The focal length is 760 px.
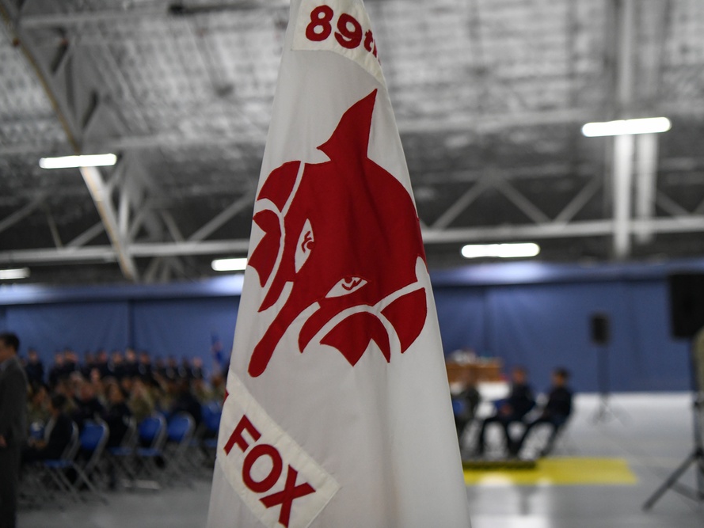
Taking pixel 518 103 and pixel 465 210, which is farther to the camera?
pixel 465 210

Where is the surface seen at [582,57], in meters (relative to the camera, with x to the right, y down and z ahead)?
(3.94, -3.54, 12.94)

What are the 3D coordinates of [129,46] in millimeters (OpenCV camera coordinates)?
(-3803, -3722, 12968)

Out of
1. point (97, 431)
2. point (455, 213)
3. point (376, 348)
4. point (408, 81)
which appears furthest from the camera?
point (455, 213)

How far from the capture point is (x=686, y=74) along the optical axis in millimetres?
13131

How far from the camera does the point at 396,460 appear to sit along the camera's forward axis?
157 centimetres

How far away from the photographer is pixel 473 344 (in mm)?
18592

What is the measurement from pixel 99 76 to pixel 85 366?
5304 mm

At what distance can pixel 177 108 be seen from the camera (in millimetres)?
14254

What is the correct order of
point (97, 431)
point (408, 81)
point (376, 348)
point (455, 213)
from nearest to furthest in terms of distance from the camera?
point (376, 348) < point (97, 431) < point (408, 81) < point (455, 213)

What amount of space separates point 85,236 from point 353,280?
1632cm

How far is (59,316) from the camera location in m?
17.4

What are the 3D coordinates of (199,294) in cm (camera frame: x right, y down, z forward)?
(-373, 75, 1849)

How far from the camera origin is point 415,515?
60.6 inches

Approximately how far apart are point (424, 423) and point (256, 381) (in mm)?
364

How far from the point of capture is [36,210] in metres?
17.5

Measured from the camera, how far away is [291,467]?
157cm

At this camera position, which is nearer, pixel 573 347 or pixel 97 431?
pixel 97 431

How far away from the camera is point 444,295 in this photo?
60.9 ft

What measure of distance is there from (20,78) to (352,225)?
1371 cm

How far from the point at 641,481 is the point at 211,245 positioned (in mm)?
11353

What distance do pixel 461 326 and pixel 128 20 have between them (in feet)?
34.1
